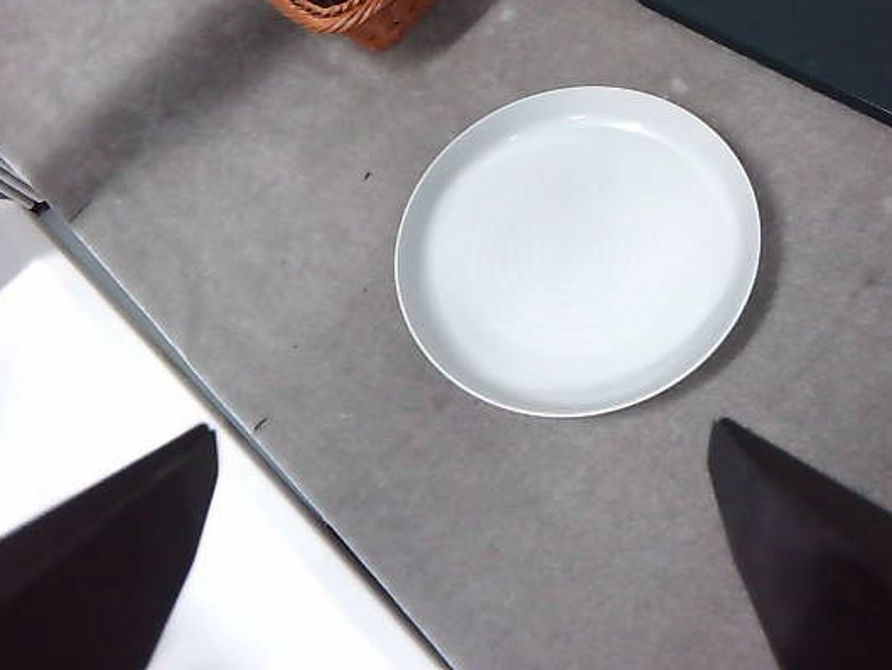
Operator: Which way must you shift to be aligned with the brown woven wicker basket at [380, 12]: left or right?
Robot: left
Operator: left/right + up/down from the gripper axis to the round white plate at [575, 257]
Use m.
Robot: 0.058 right and 0.069 down
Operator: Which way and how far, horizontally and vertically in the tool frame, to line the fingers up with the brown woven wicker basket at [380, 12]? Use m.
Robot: 0.049 left and 0.047 up
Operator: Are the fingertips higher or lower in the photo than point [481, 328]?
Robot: lower
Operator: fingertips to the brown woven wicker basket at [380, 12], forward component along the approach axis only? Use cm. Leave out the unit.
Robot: 36.6
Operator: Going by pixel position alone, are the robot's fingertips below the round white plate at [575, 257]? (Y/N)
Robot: Y
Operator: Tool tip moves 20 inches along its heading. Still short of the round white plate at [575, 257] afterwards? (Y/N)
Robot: N
